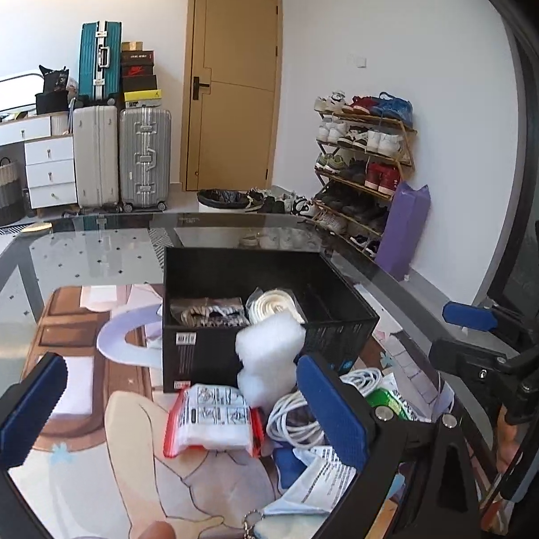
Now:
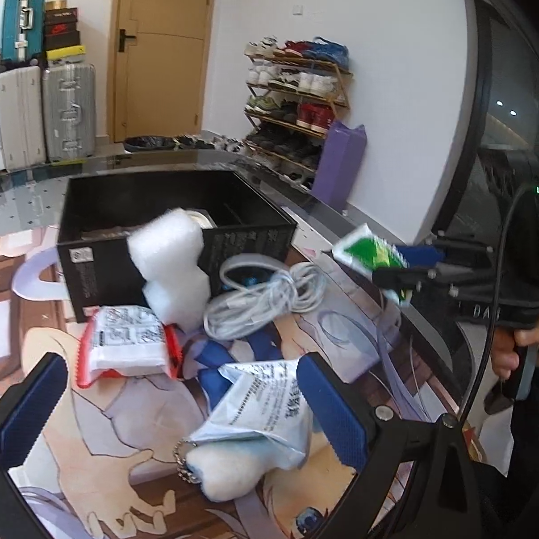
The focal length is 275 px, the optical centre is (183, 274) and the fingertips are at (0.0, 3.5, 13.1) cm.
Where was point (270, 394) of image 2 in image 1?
[337, 476]
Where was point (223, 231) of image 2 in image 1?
[316, 326]
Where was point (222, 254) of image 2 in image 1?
[311, 345]
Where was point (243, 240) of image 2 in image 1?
[332, 333]
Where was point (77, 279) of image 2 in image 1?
[175, 358]
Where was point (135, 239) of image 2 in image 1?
[244, 335]
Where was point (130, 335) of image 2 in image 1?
[220, 415]
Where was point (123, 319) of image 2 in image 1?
[215, 399]
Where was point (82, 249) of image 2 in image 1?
[187, 333]
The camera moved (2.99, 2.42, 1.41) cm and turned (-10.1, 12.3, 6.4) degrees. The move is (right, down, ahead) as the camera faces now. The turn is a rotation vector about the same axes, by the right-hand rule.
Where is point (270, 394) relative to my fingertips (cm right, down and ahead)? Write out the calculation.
In image 1: (337, 476)
Lens distortion: too large to triangulate
Depth by eye ≈ 14.4 cm
Right of the camera ≈ 5.1 cm
Down from the camera ≈ 7.0 cm
Offset = (right, down, depth) - fingertips = (5.1, 7.0, 14.4) - (0.0, 3.5, 13.1) = (5.1, 3.5, 1.3) cm
Between the fingers? no
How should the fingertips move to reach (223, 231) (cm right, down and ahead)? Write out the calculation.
In image 1: (316, 326)
Lens distortion: too large to triangulate
Depth by eye ≈ 18.4 cm
Right of the camera = (x - centre x) × depth / focal length = (223 - 183) × 18.4 / 275 = 2.7 cm
Down from the camera = (y - centre y) × depth / focal length = (231 - 274) × 18.4 / 275 = -2.9 cm
Offset = (right, down, depth) - fingertips = (2.7, -2.9, 18.4) - (0.0, 3.5, 13.1) = (2.7, -6.4, 5.3) cm
Between the fingers? no
